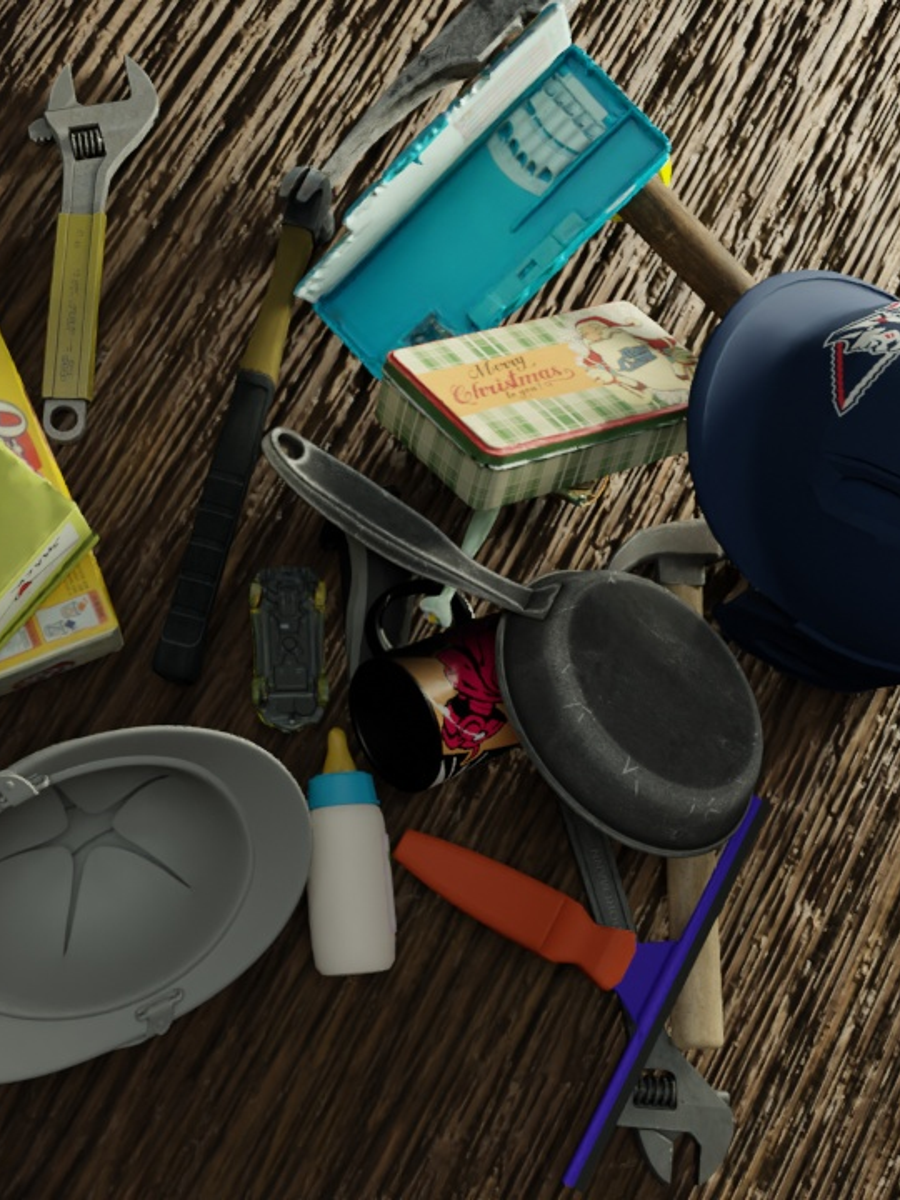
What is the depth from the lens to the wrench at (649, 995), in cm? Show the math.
Opposite edges: (754, 800), (664, 1176)
Real size across the line of sight ~ 23.7 cm
Size in pixels = sqrt((754 - 664)**2 + (1176 - 800)**2) = 387 px
Focal length ~ 1530 px
Distance = focal length * real size / size in pixels = 1530 * 23.7 / 387 = 93.7 cm
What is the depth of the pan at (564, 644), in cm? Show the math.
Opposite edges: (291, 429), (663, 855)
Real size across the line of sight ~ 32.6 cm
Size in pixels = sqrt((663 - 291)**2 + (855 - 429)**2) = 566 px
Distance = focal length * real size / size in pixels = 1530 * 32.6 / 566 = 88.1 cm
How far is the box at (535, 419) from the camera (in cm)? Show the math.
Opposite edges: (382, 426), (694, 358)
Real size across the line of sight ~ 19.4 cm
Size in pixels = sqrt((694 - 382)**2 + (426 - 358)**2) = 319 px
Distance = focal length * real size / size in pixels = 1530 * 19.4 / 319 = 93.0 cm
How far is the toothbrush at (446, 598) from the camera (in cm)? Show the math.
Opposite edges: (500, 508), (432, 623)
Real size across the line of sight ~ 8.2 cm
Size in pixels = sqrt((500 - 432)**2 + (623 - 508)**2) = 134 px
Distance = focal length * real size / size in pixels = 1530 * 8.2 / 134 = 93.6 cm
